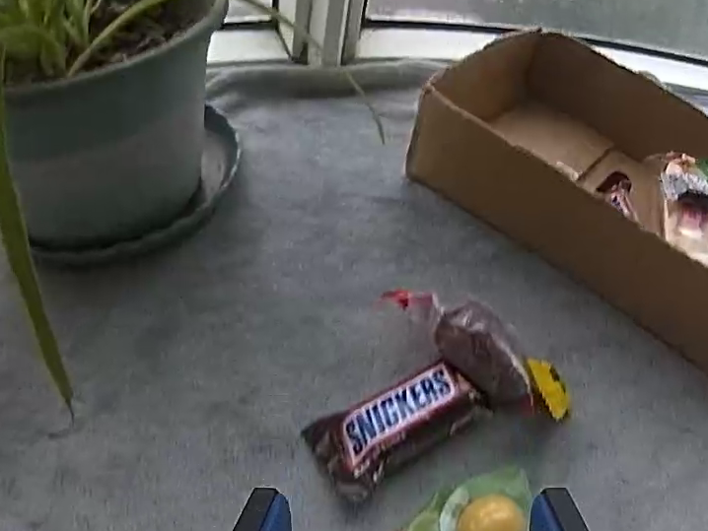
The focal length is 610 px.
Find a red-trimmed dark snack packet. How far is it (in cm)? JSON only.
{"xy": [364, 440], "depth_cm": 23.9}
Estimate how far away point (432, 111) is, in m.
0.318
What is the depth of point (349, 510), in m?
0.238
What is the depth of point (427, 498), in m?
0.247
